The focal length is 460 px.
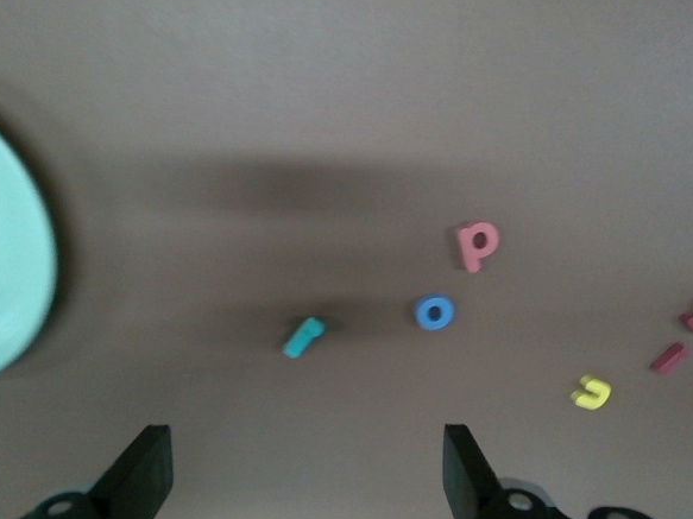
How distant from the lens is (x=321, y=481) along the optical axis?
36.2 cm

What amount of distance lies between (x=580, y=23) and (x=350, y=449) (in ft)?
1.08

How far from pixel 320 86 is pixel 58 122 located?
0.492ft

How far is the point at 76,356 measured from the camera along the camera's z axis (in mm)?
301

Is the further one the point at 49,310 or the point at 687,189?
the point at 687,189

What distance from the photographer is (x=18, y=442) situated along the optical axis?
0.32 m

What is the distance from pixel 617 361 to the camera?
359 millimetres

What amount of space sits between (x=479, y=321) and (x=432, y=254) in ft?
0.21

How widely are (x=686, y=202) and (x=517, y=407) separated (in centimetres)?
19.1

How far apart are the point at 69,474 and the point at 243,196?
0.806ft

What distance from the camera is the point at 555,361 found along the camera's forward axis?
1.156ft

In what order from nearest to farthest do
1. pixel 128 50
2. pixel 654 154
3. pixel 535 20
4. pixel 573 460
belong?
1. pixel 128 50
2. pixel 535 20
3. pixel 654 154
4. pixel 573 460

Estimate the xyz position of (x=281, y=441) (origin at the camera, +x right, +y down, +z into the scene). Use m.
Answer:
(-0.049, 0.137, 0.345)

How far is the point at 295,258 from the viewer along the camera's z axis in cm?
30.0

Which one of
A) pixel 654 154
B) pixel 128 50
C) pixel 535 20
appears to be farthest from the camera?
pixel 654 154

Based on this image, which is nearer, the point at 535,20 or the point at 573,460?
the point at 535,20

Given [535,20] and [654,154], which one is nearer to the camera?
[535,20]

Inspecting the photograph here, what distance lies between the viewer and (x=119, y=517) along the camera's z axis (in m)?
0.11

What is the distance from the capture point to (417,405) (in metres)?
0.35

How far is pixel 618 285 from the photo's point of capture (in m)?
0.34

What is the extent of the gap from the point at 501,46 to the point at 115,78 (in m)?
0.22

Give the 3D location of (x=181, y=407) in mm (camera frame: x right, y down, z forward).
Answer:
(-118, 106, 325)

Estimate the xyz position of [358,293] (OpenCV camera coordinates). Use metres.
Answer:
(0.008, 0.023, 0.314)
